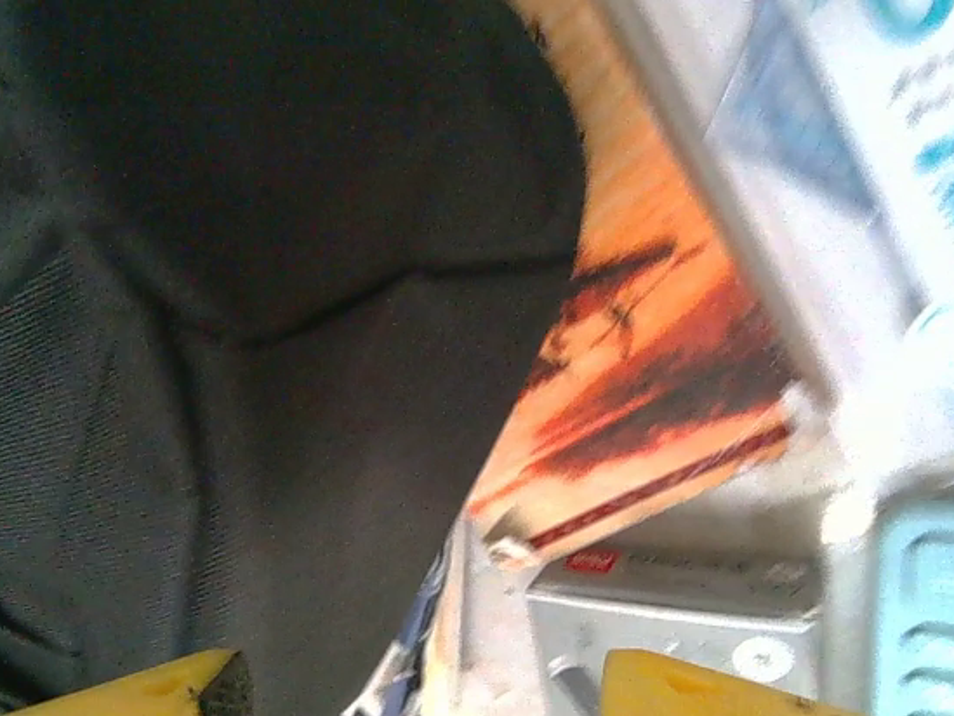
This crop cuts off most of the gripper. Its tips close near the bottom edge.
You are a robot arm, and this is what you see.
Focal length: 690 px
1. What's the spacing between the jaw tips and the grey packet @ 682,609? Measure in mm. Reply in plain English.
136 millimetres.
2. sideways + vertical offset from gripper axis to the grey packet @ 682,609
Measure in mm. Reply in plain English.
Move 78 millimetres right and 66 millimetres down.
